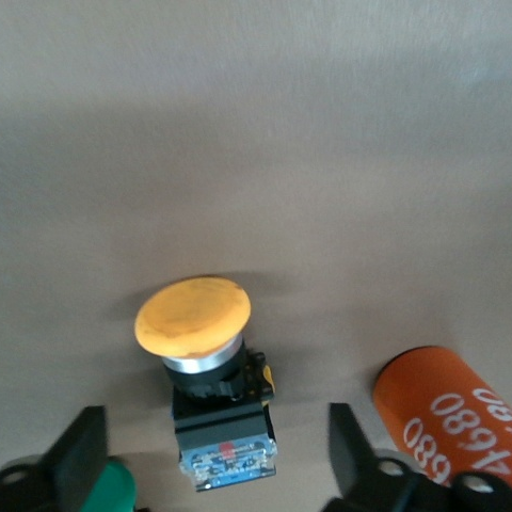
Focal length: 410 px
Operator: If I push the orange cylinder located at (482, 427) from its right side, will it move toward the centre or away from the centre of the photo?
Robot: toward the centre
Operator: With x increasing to the right across the image, is the x-coordinate of the orange cylinder located at (482, 427) greater than that of the orange-capped button located at (194, 317)?
Robot: yes
Operator: If you slide a sheet of paper down over the printed photo from its top edge, which of the orange cylinder located at (482, 427) or the orange-capped button located at (194, 317) gets hidden first?
Robot: the orange-capped button
